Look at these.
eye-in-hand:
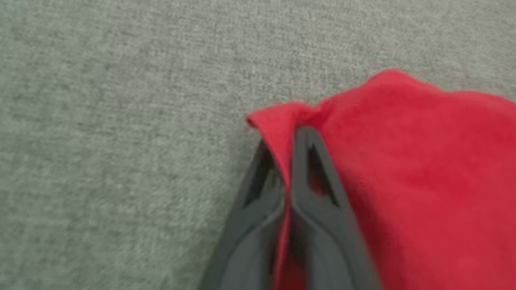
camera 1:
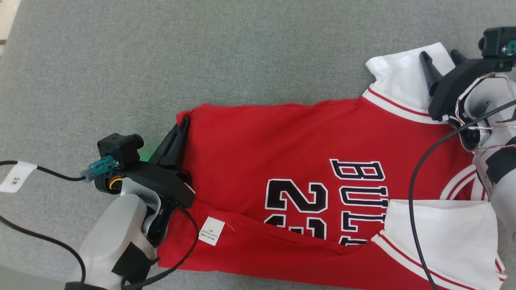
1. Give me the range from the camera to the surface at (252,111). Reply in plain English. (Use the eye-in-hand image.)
10.7 cm or so.
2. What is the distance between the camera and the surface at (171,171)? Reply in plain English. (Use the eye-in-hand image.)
I'd say 9.2 cm.
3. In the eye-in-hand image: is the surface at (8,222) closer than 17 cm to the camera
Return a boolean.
True
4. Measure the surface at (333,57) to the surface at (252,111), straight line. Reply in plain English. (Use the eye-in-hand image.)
Straight line: 3.7 cm.
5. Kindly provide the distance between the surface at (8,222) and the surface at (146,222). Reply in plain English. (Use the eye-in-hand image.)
I get 2.4 cm.
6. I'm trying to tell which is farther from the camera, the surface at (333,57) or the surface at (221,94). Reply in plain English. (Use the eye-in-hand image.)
The surface at (333,57) is farther.
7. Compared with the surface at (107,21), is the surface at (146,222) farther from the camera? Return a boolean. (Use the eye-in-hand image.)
False
